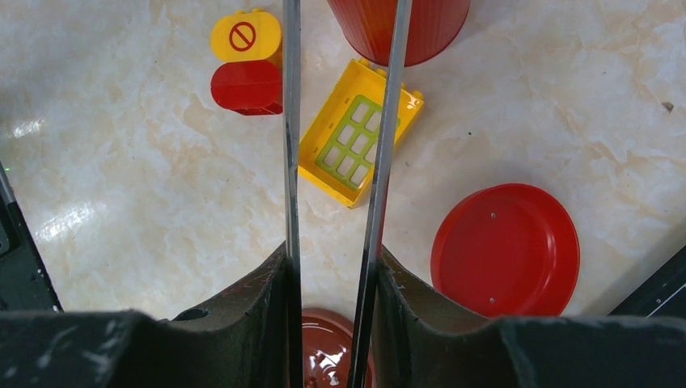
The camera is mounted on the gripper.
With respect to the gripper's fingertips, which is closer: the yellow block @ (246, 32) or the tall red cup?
tall red cup

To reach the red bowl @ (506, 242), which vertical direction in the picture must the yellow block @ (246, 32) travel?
down

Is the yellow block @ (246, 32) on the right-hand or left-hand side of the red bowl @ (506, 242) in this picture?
left

